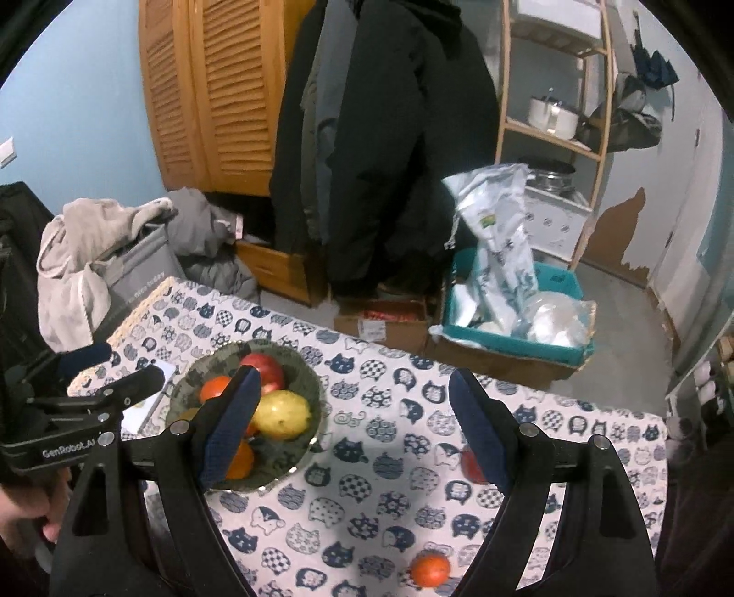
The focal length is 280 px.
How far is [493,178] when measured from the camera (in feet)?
1.546

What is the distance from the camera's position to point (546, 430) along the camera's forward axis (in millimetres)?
323

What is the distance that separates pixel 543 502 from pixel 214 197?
3.833 feet

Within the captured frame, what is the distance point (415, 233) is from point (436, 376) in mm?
360

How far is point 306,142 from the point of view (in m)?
0.538

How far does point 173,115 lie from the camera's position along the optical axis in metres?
0.713

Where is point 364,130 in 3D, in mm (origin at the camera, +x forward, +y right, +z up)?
(469, 19, 314)

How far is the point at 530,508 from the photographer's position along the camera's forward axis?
42mm

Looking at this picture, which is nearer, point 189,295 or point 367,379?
point 367,379

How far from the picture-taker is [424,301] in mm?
834

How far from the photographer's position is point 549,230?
1.971ft

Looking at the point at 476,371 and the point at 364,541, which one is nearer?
the point at 364,541

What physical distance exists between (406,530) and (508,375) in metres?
0.418

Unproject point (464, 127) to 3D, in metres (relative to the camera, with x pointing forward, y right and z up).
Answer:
(0.490, 0.233, 0.358)

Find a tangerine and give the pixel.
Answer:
(430, 568)

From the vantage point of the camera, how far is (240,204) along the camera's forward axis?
40.10 inches

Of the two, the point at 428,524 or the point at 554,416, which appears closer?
the point at 428,524

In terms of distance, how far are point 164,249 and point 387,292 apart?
0.691 metres
